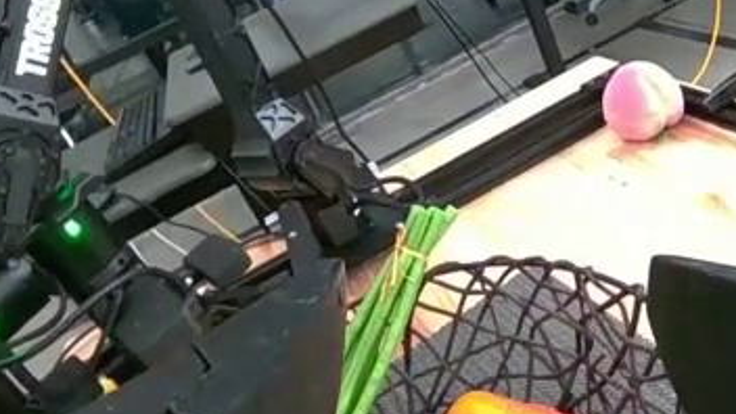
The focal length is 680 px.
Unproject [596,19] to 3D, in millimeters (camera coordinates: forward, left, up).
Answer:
(3443, -1220, 996)

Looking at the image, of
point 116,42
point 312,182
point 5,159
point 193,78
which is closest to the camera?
point 5,159

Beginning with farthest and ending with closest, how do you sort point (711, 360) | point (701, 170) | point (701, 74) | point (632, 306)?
point (701, 74) → point (701, 170) → point (632, 306) → point (711, 360)

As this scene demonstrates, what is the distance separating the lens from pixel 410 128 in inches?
133.33

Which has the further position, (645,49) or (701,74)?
(645,49)

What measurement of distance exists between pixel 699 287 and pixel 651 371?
12.74 inches

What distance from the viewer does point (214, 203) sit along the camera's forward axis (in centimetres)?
109.2

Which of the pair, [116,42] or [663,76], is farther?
[116,42]

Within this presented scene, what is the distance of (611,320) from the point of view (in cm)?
37.2

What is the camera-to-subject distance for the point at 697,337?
8.5 cm

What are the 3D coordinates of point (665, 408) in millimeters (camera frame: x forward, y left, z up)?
(373, -169, -114)

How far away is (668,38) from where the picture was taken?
2925 millimetres

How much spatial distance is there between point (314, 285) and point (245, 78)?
0.566 metres

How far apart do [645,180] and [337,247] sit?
31.3cm

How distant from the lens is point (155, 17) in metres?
3.428

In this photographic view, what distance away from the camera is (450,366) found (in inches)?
18.48

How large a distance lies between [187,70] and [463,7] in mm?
2831

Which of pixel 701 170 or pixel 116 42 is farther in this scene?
pixel 116 42

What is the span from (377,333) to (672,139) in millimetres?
391

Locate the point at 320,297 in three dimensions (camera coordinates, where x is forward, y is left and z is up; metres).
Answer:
(0.088, 0.006, -0.011)

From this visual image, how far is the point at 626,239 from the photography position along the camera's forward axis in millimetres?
551

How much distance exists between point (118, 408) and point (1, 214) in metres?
0.465

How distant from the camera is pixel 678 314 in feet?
0.296
